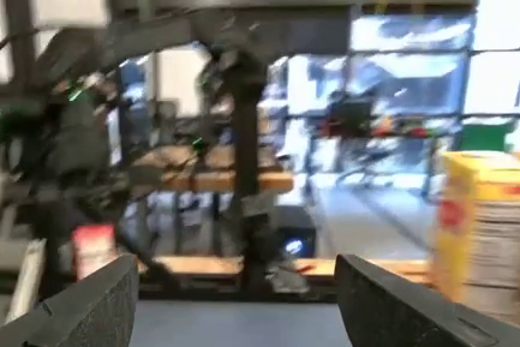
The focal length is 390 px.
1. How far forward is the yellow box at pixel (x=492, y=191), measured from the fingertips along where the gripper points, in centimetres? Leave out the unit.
15.7
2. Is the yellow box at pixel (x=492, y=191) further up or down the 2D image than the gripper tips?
up
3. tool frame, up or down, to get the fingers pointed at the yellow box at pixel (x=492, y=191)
down
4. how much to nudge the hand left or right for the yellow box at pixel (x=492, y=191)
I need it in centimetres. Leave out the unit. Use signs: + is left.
-18.4
